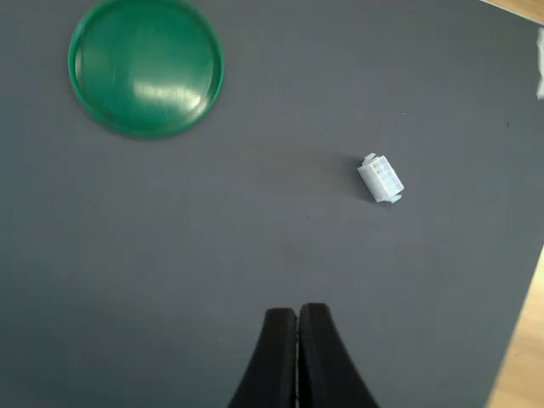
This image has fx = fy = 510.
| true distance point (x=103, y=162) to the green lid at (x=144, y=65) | 62 mm |
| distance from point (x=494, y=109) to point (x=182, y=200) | 199 mm |
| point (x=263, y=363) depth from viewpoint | 136 mm |
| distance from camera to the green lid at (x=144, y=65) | 304 mm |
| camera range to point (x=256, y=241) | 306 mm |
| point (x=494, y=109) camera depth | 322 mm |
